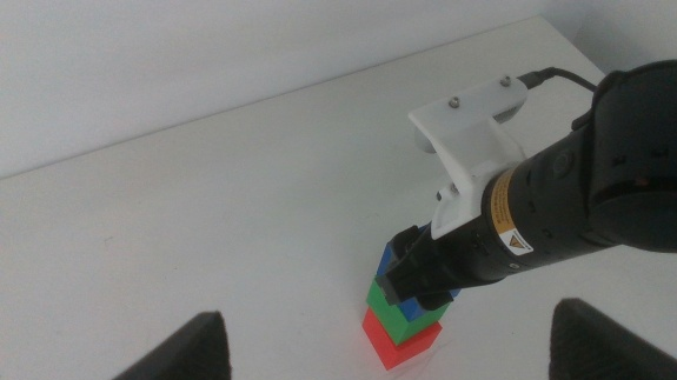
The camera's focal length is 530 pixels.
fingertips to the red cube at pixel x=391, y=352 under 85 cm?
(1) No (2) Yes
(2)
